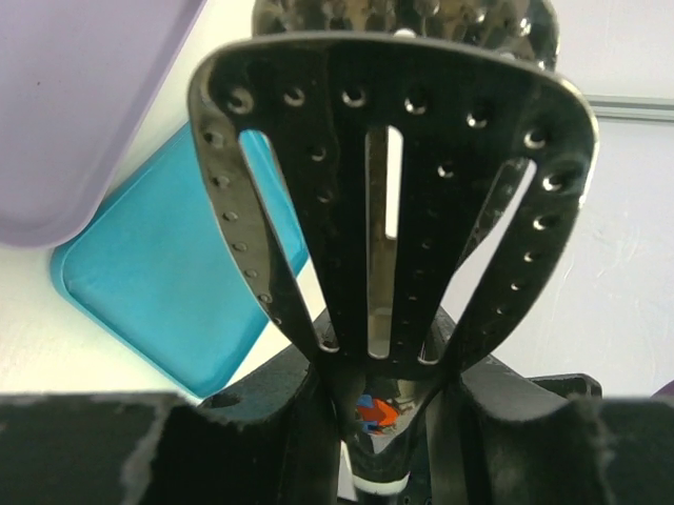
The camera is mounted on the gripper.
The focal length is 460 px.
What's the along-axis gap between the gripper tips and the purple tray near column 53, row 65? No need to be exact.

For the fingertips to be even with the purple tray near column 53, row 65, the arm must advance 15 cm.

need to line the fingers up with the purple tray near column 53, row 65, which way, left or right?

From the hand's current position, the purple tray near column 53, row 65 is to the left.

